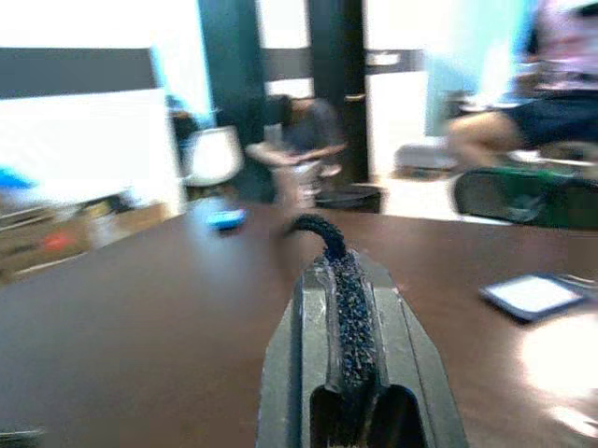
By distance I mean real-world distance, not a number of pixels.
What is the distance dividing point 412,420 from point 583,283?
21.00 inches

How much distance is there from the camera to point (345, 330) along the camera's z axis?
0.077 m

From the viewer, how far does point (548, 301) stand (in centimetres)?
44.6

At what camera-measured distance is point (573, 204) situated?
81.6cm

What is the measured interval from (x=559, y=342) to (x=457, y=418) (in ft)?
1.339

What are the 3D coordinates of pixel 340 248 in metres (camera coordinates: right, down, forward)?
(0.011, 0.008, 0.101)

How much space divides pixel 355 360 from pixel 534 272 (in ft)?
1.782

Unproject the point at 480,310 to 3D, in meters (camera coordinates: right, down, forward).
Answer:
(0.214, 0.107, 0.445)

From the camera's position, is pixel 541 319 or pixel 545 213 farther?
pixel 545 213

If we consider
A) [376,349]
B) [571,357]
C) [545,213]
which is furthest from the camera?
[545,213]

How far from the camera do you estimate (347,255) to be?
0.100 metres

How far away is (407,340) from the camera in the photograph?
0.075 metres

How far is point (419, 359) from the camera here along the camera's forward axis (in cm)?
7.2

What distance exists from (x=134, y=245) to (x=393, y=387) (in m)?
0.867

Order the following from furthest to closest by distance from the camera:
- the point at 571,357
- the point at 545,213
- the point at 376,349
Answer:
the point at 545,213, the point at 571,357, the point at 376,349

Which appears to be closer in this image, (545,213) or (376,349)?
(376,349)

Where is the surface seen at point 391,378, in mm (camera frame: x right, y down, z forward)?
(17, 29, 69)

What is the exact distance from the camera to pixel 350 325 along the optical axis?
7.9 cm

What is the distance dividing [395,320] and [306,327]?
1.9 cm

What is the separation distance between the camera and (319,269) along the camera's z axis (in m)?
0.094

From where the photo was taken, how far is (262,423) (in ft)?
0.203
